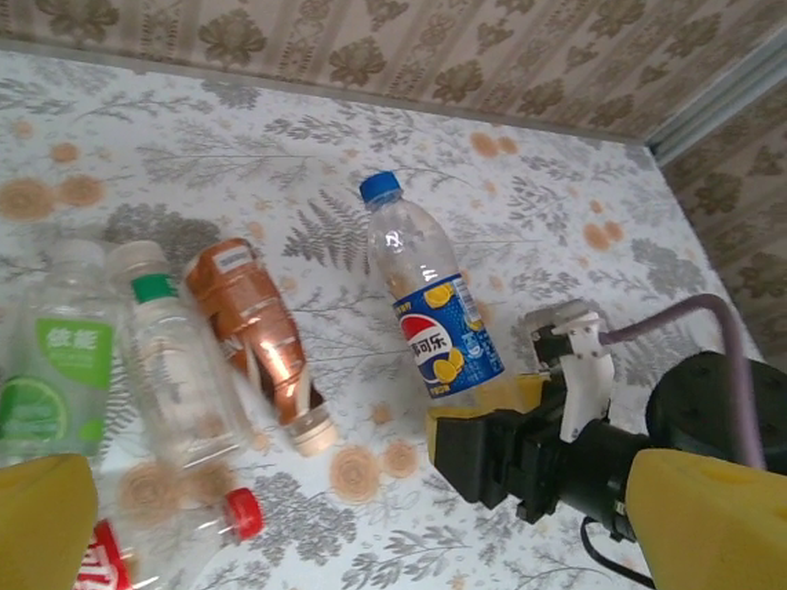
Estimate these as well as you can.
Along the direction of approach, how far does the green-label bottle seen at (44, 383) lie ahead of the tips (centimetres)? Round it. About 18 cm
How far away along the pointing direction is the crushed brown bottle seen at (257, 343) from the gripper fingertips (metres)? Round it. About 0.25 m
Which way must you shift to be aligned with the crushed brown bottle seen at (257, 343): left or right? Left
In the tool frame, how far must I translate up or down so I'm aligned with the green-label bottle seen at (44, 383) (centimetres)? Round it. 11 cm down
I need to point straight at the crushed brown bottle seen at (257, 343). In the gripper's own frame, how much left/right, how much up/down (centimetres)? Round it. 7 cm left, 13 cm down
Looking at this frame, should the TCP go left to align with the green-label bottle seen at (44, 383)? Yes
